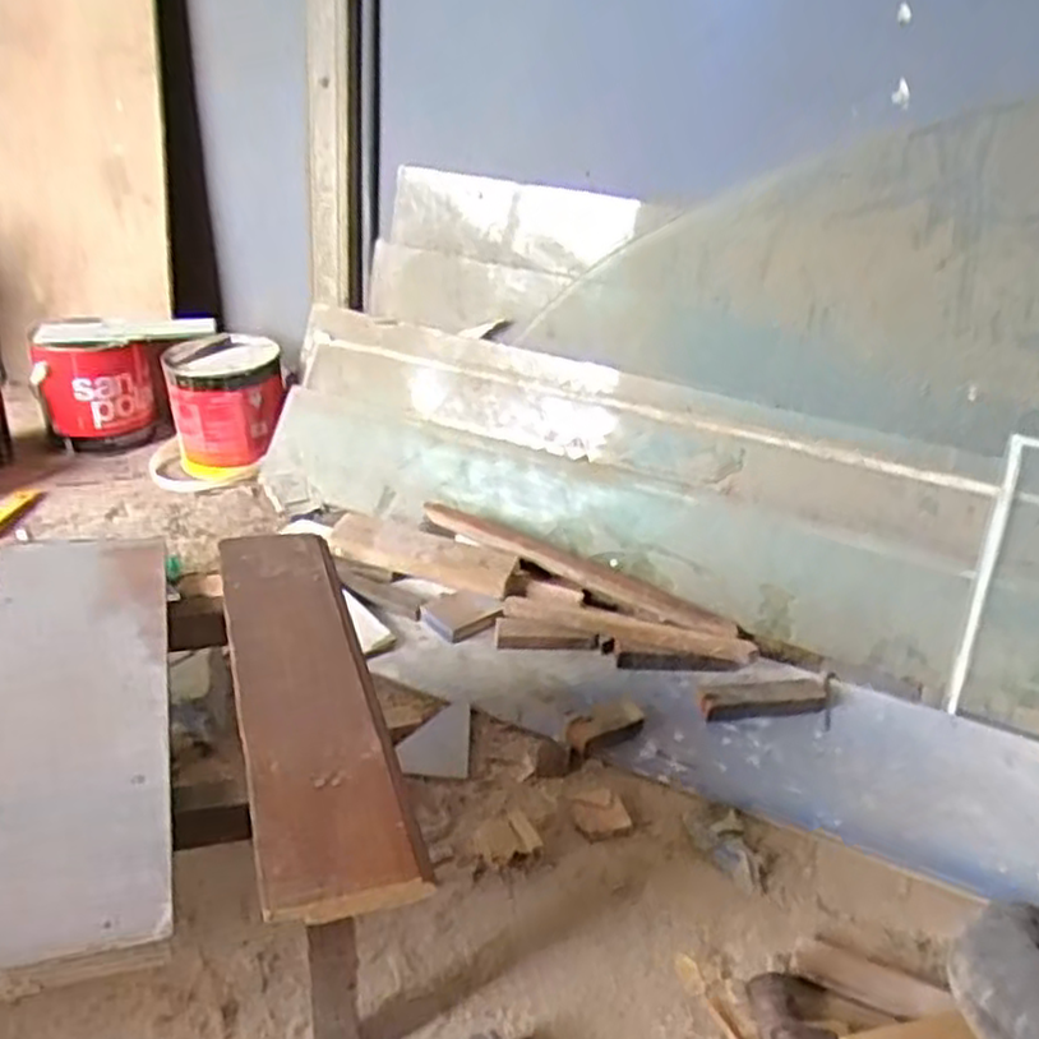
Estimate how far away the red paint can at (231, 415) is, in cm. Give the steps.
Opposite edges: (223, 333), (223, 478)
Real size ~ 20.0 cm
Size in the image = 478 - 333 = 145 px
Focal length ~ 930 px
Distance from the camera = focal length * real size / size in the image = 930 * 20.0 / 145 = 128.3 cm
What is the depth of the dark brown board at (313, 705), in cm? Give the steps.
Opposite edges: (303, 534), (350, 918)
Real size ~ 24.1 cm
Size in the image = sqrt((350 - 303)**2 + (918 - 534)**2) = 387 px
Distance from the camera = focal length * real size / size in the image = 930 * 24.1 / 387 = 57.9 cm
